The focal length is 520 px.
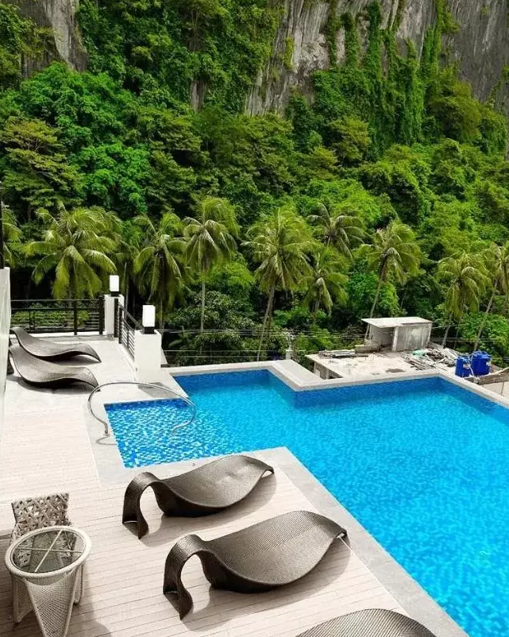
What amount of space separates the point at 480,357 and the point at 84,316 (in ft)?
49.4

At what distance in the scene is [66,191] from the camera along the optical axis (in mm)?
25032

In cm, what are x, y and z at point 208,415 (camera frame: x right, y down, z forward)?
(-89, 189, 1042)

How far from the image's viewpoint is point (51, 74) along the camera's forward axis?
26508 millimetres

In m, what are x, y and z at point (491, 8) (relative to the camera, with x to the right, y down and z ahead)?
(22.29, -29.15, 46.09)

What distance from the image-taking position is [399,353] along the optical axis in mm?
20922

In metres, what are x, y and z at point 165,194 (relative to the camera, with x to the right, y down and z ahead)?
(-4.83, -6.88, 28.47)

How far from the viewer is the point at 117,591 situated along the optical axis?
4960mm

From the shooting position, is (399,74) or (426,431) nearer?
(426,431)

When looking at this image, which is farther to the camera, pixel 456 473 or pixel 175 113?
pixel 175 113

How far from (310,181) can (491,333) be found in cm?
1508

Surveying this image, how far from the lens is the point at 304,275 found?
927 inches

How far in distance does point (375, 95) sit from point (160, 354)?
36652mm

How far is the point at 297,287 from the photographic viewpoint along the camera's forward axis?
23.7 metres

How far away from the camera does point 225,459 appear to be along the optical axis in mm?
6804

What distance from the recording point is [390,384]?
40.9 ft

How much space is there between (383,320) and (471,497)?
46.1 ft

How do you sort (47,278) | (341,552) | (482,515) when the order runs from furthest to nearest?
(47,278) → (482,515) → (341,552)

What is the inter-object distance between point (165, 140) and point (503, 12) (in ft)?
126

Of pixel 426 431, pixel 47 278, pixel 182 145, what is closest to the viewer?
pixel 426 431

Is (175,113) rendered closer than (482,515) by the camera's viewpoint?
No

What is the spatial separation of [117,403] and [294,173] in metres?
28.1

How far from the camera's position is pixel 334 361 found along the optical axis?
748 inches
